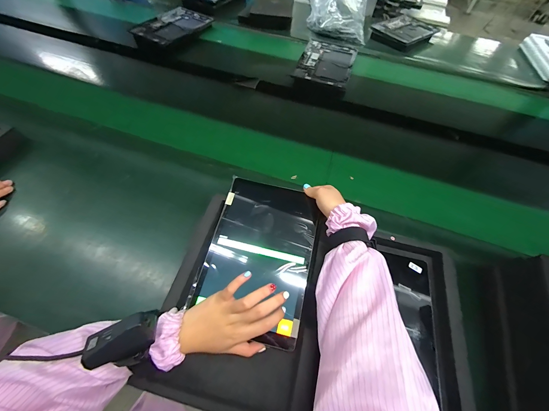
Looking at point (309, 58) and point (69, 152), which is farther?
point (309, 58)

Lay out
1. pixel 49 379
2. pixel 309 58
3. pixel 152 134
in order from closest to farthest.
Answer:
pixel 49 379
pixel 152 134
pixel 309 58

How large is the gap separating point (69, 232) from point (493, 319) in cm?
77.1

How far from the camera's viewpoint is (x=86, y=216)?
1.663ft

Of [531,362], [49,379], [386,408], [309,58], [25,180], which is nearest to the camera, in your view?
[386,408]

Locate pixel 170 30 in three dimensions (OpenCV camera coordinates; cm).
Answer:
(-35.7, -60.4, 81.7)

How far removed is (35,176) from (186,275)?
0.411m

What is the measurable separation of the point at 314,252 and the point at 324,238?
0.106 ft

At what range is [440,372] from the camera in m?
0.324

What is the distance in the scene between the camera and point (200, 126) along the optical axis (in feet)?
2.159

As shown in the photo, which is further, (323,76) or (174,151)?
(323,76)

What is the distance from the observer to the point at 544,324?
30.4cm

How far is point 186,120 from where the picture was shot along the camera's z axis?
2.185 feet

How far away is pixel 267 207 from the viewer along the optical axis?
1.392 ft

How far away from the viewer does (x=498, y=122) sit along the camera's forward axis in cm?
94.7

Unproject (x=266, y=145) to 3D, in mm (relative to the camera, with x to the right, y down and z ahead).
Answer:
(-20, -150, 598)

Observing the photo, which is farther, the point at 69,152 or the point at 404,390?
the point at 69,152

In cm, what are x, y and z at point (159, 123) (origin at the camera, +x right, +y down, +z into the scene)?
(-32.9, -23.6, 68.0)

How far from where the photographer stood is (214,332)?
0.292m

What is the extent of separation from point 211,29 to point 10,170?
759 millimetres

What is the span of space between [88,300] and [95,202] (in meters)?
0.236

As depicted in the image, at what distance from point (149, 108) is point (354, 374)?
778 mm

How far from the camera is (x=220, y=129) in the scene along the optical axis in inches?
25.36
